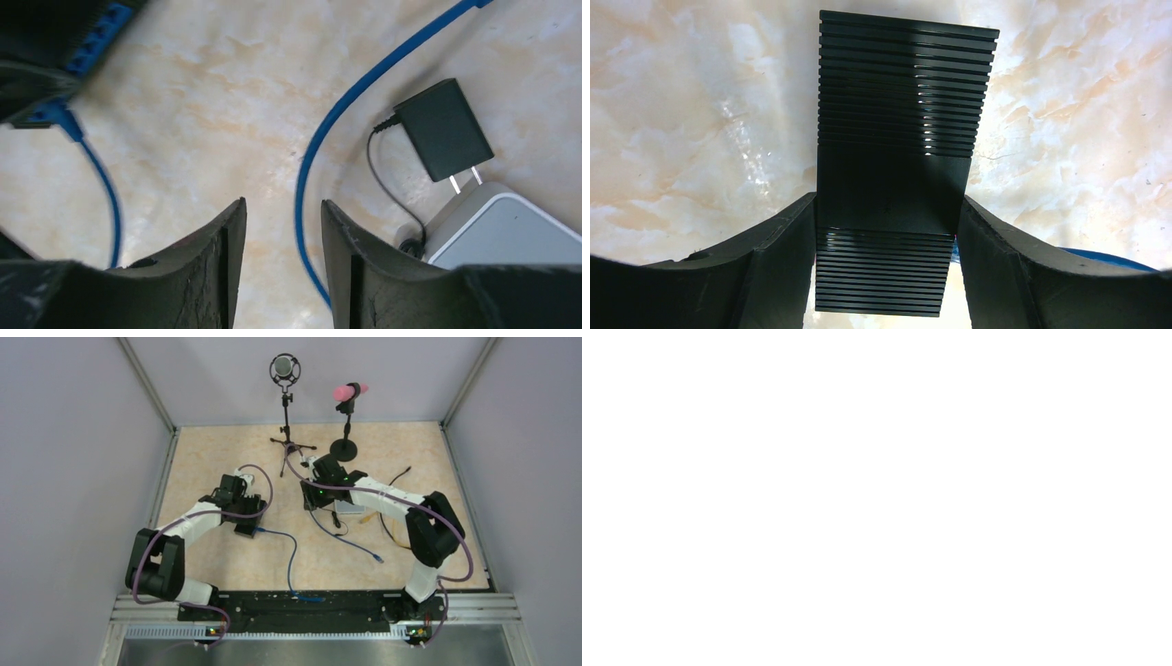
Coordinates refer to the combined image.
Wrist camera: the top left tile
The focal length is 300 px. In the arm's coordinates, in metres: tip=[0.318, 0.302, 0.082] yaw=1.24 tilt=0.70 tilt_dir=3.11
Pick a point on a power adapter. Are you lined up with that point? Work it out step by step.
Power adapter: at (442, 133)
Going straight down, the gripper lands at: (308, 176)
Error right in the picture: about 0.080 m
Error up in the picture: about 0.036 m
Picture right, in the arm's axes = (cos(yaw), sin(yaw)) = (cos(1.24), sin(1.24)) = (0.325, 0.946)
Picture up, in the arm's axes = (-sin(yaw), cos(yaw)) = (-0.946, 0.325)
Move = error right * picture right + error up * picture up = 0.080 * (0.325, 0.946) + 0.036 * (-0.946, 0.325) = (-0.008, 0.087) m
New position = tip + move = (0.318, 0.302) + (-0.008, 0.087) = (0.310, 0.389) m
Length of the move = sqrt((-0.008)^2 + 0.087^2) = 0.087 m
Lined up (within 0.02 m)? 0.087 >= 0.02, so no
